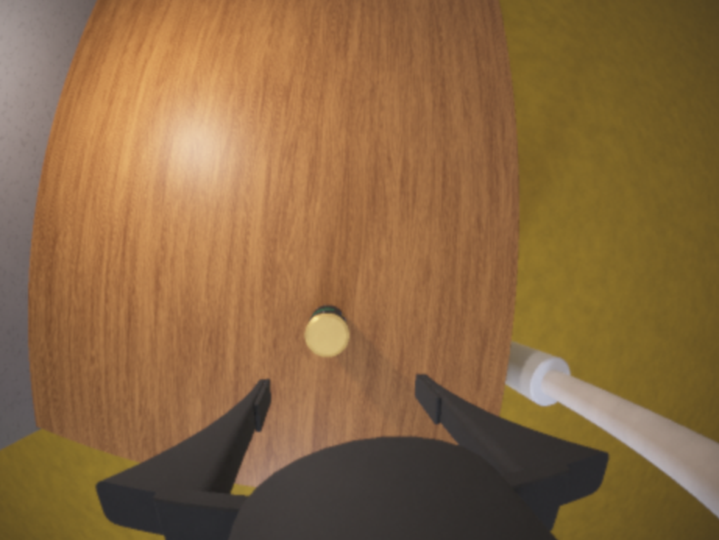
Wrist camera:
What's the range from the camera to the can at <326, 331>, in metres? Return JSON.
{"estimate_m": 0.421}
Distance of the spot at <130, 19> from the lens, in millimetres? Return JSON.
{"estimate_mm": 529}
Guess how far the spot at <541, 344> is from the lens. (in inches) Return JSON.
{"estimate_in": 48.8}
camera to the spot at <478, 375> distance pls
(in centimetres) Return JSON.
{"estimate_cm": 57.3}
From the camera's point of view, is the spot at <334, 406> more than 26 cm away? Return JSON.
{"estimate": true}
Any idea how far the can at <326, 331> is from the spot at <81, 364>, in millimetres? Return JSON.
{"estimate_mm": 494}
